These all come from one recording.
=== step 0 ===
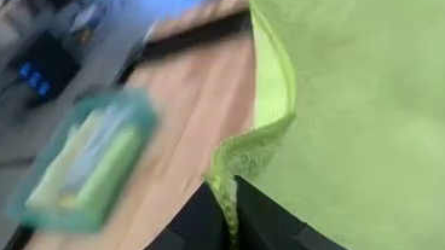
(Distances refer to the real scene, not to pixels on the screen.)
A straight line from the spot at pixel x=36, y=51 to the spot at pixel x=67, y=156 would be 309 centimeters long.
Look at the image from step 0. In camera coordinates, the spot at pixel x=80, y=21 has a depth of 390 centimeters.
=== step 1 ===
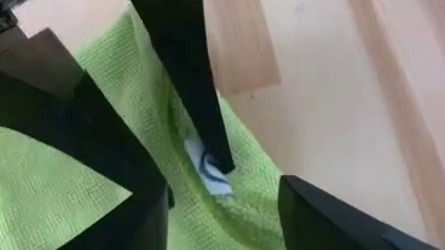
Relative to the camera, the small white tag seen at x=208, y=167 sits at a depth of 14 centimeters.
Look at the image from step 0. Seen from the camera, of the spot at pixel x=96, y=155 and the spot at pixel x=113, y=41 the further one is the spot at pixel x=113, y=41.
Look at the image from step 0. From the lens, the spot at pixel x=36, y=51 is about 332 centimeters away.
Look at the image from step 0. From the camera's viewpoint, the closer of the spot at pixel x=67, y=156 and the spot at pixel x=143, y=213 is the spot at pixel x=143, y=213.
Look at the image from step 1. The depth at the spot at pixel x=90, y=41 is 19 centimeters.
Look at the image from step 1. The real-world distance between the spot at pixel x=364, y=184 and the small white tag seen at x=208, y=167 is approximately 5 centimeters.
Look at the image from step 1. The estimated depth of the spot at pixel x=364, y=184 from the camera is 14 centimeters.
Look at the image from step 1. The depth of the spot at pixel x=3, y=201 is 17 centimeters.
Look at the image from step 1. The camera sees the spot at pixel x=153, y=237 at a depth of 8 centimeters.
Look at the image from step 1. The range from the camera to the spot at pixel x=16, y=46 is 11 centimeters.
